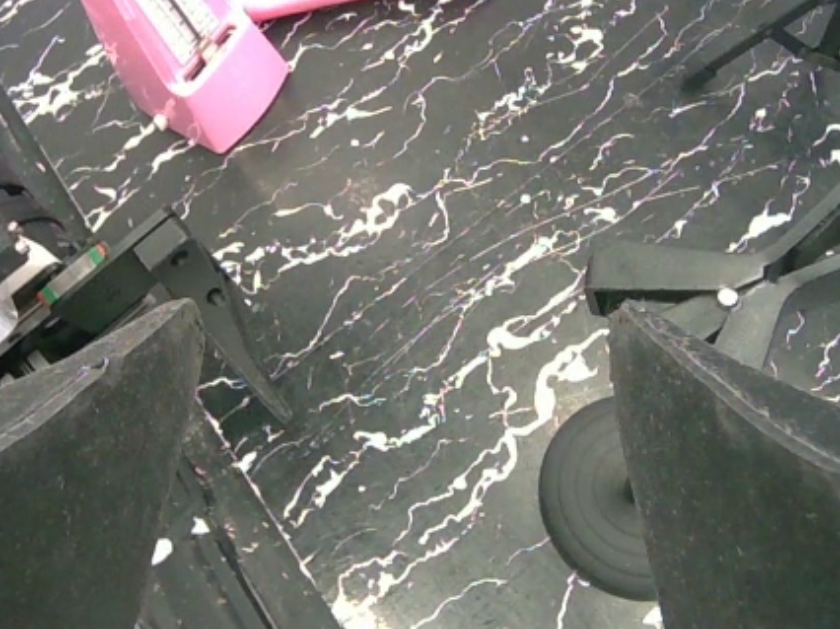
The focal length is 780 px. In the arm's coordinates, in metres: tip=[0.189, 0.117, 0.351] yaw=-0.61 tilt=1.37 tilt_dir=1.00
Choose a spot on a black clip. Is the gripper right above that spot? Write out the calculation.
Black clip: at (781, 269)
Going straight down, the gripper lands at: (509, 533)
Gap right in the picture ≈ 0.082 m
Gap up in the picture ≈ 0.019 m
Picture right, in the arm's axes = (cos(yaw), sin(yaw)) = (cos(-0.61), sin(-0.61)) = (0.820, -0.573)
Picture up, in the arm's axes = (-sin(yaw), cos(yaw)) = (0.573, 0.820)
Move = gap right * picture right + gap up * picture up = 0.082 * (0.820, -0.573) + 0.019 * (0.573, 0.820) = (0.078, -0.031) m
Target = tip + move = (0.189, 0.117) + (0.078, -0.031) = (0.267, 0.086) m
Length of the move = sqrt(0.078^2 + (-0.031)^2) = 0.084 m
Lined up (within 0.02 m)? 0.084 >= 0.02, so no
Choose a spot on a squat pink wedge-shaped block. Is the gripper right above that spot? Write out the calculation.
Squat pink wedge-shaped block: at (164, 2)
Going straight down, the gripper lands at: (509, 533)
Gap right in the picture ≈ -0.203 m
Gap up in the picture ≈ 0.320 m
Picture right, in the arm's axes = (cos(yaw), sin(yaw)) = (cos(-0.61), sin(-0.61)) = (0.820, -0.573)
Picture up, in the arm's axes = (-sin(yaw), cos(yaw)) = (0.573, 0.820)
Move = gap right * picture right + gap up * picture up = -0.203 * (0.820, -0.573) + 0.320 * (0.573, 0.820) = (0.017, 0.379) m
Target = tip + move = (0.189, 0.117) + (0.017, 0.379) = (0.206, 0.496) m
Length of the move = sqrt(0.017^2 + 0.379^2) = 0.379 m
Lined up (within 0.02 m)? 0.379 >= 0.02, so no
